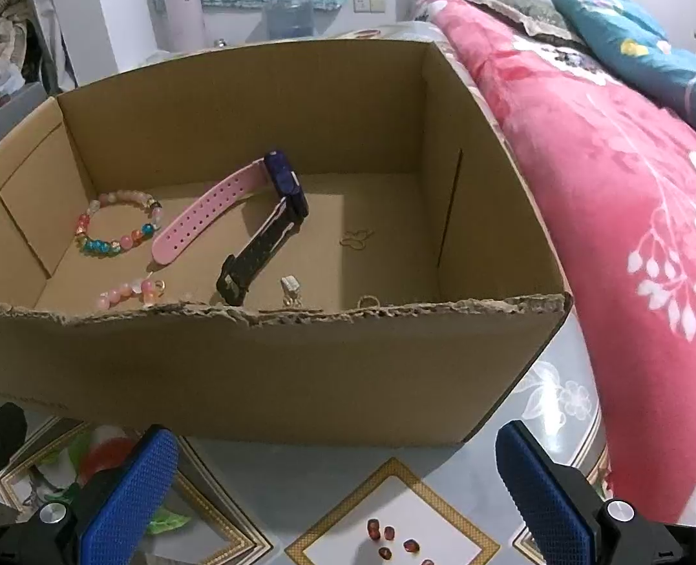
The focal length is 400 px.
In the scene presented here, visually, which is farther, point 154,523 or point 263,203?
point 263,203

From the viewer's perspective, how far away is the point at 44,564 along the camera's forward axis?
0.04 m

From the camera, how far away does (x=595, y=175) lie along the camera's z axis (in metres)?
0.26

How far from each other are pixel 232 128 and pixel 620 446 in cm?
32.4

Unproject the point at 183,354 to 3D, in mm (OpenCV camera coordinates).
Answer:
(-44, 19, 99)

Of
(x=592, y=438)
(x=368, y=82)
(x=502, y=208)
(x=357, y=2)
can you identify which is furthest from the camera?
(x=357, y=2)

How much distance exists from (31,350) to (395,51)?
25.7 centimetres

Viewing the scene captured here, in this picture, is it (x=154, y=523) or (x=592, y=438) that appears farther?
(x=592, y=438)

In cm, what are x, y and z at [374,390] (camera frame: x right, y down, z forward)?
(0.8, 3.2, 11.4)

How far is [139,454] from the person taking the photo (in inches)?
3.24

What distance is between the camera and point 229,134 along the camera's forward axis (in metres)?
0.28

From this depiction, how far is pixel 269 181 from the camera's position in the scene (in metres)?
0.29

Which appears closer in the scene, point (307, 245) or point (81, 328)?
point (81, 328)

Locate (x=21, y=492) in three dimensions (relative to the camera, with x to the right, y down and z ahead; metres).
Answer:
(-0.182, 0.110, 0.139)

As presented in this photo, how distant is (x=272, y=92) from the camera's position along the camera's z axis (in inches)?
10.04

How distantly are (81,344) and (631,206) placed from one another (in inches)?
12.71

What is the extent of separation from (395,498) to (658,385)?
147mm

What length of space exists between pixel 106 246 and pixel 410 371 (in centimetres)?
26.0

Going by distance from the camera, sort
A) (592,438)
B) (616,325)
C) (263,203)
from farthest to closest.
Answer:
(263,203)
(616,325)
(592,438)

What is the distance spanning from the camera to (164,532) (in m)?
0.14

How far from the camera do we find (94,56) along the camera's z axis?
139.3 cm

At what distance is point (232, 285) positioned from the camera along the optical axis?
8.45 inches

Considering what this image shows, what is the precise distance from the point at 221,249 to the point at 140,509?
19.8cm
